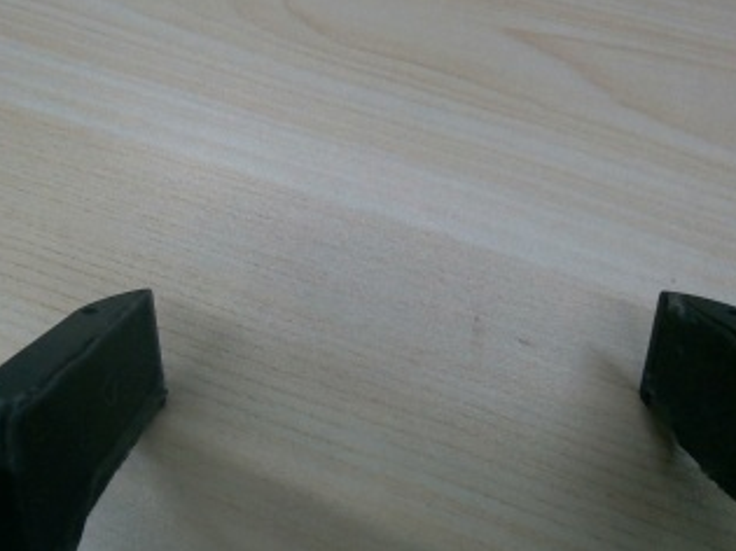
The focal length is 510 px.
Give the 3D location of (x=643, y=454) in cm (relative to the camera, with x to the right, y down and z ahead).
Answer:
(5.1, 3.3, 9.5)

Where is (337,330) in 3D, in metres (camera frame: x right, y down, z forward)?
(-0.006, 0.011, 0.104)

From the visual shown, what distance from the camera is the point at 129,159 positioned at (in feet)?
0.394

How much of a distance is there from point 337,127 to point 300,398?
6.7cm

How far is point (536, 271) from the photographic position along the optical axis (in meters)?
0.110

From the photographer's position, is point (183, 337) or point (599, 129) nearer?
point (183, 337)

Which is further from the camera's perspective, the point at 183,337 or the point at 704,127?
the point at 704,127

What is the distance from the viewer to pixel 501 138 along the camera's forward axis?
125 mm

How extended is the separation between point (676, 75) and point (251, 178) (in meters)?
0.115

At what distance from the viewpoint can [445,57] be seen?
0.137 metres

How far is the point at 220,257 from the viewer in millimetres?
110

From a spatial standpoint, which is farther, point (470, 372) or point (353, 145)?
point (353, 145)

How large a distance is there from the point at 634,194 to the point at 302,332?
83mm

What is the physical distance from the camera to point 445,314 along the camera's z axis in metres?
0.106

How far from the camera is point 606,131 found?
127mm

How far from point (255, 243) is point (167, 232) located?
0.067 feet

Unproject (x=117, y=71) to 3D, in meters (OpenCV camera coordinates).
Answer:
(-0.066, -0.054, 0.132)

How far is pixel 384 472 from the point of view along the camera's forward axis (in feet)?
0.304

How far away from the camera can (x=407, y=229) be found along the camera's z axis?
0.114 m

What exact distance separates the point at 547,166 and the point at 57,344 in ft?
0.351

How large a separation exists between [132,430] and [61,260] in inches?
2.17
